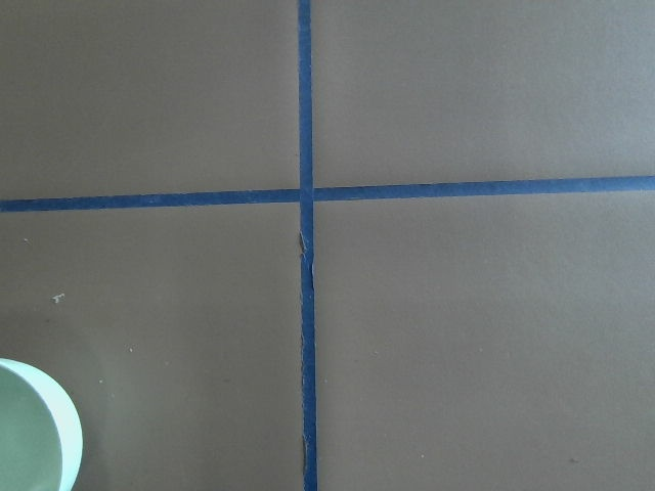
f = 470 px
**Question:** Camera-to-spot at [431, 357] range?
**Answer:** Looks like 34.8cm.

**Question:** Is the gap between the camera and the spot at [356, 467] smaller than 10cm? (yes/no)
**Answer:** no

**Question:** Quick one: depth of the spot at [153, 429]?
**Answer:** Approximately 36.4cm.

